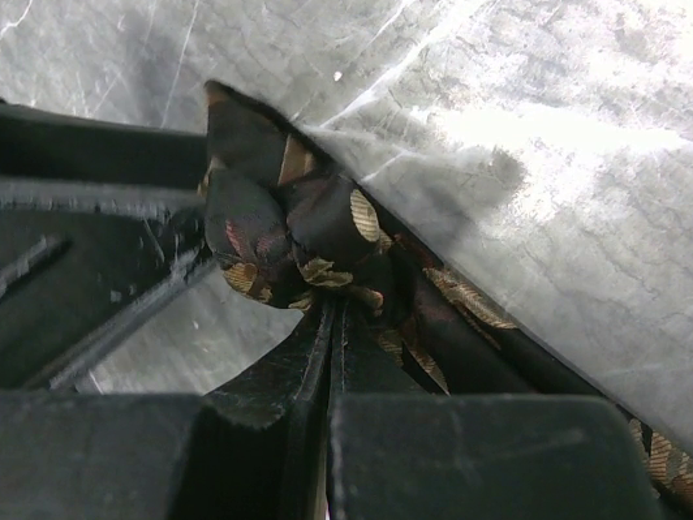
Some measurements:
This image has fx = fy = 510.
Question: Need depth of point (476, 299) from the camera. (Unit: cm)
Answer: Approx. 13 cm.

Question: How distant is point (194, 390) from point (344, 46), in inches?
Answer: Approx. 6 in.

